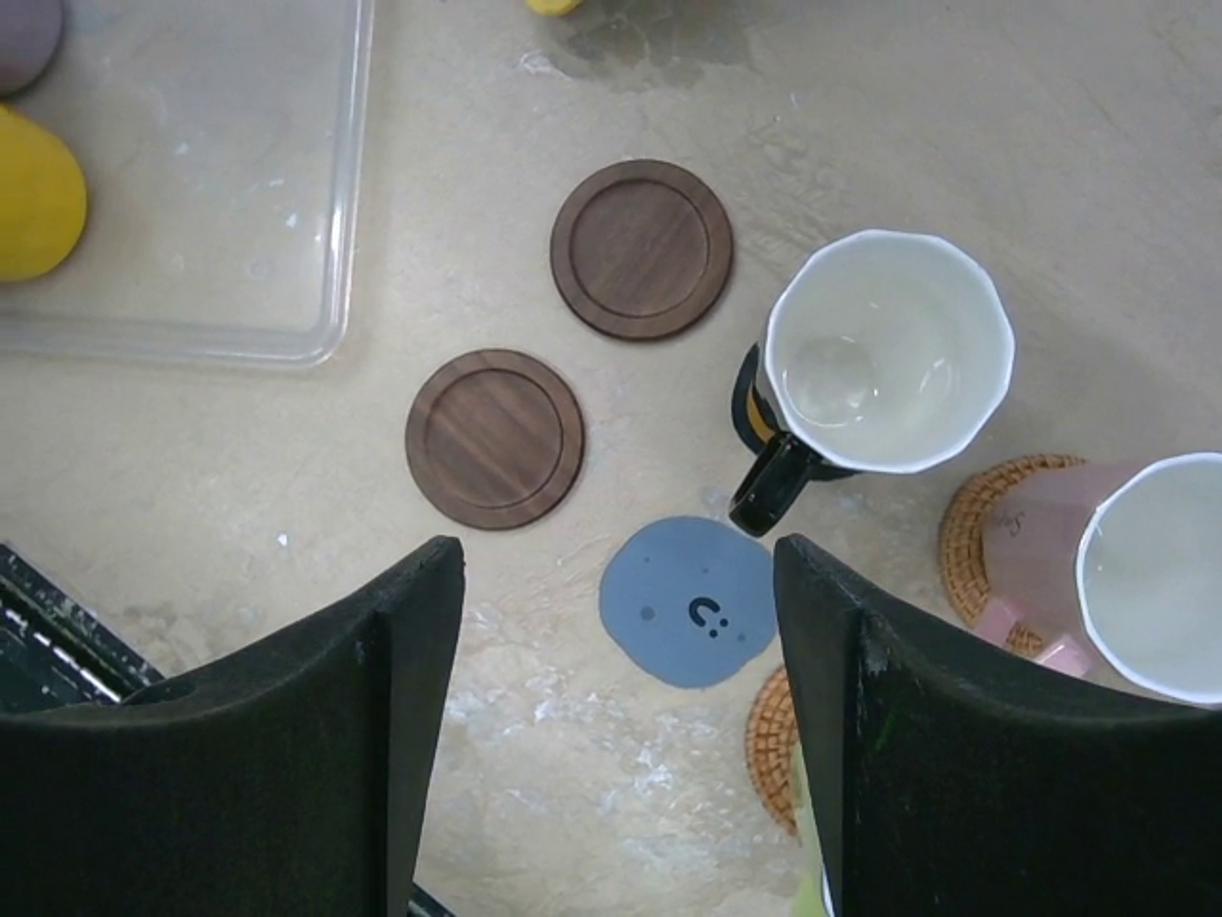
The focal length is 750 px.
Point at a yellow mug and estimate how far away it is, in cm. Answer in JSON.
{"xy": [44, 199], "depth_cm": 35.8}
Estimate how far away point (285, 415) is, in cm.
38.6
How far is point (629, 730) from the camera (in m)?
0.374
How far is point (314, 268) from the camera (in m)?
0.385
